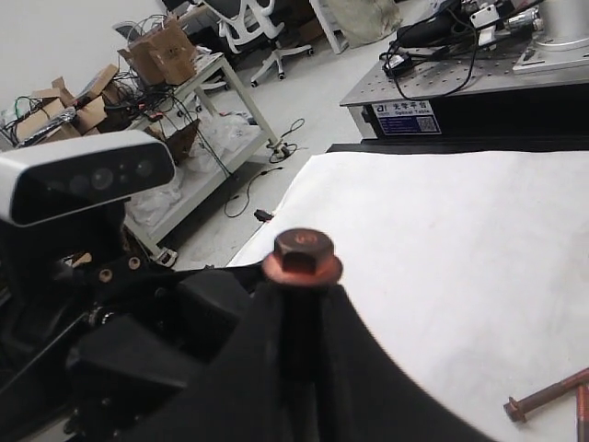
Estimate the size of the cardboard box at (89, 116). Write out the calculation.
Physical span ≈ 14.8 cm
Edges: (76, 126), (103, 107)
Apparent span = √((103 - 76)² + (126 - 107)²) = 33 px
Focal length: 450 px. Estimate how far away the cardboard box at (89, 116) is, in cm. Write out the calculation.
Distance from the camera = focal length × physical span / apparent span = 450 × 14.8 / 33 = 201.8 cm
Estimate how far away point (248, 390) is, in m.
0.073
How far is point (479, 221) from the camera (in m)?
0.506
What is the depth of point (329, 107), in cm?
264.4
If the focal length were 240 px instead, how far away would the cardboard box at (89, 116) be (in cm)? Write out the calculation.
Distance from the camera = focal length × physical span / apparent span = 240 × 14.8 / 33 = 107.6 cm
